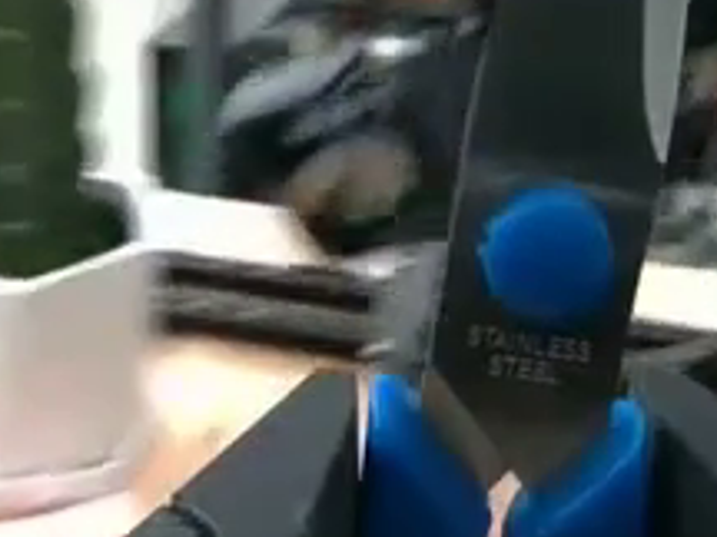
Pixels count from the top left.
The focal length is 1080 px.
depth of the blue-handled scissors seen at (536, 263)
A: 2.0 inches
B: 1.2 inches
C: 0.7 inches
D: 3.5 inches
D
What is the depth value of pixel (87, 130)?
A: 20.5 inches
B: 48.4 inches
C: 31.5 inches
A
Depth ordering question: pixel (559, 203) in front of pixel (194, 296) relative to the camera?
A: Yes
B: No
A
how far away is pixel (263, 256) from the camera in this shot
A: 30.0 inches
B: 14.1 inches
A
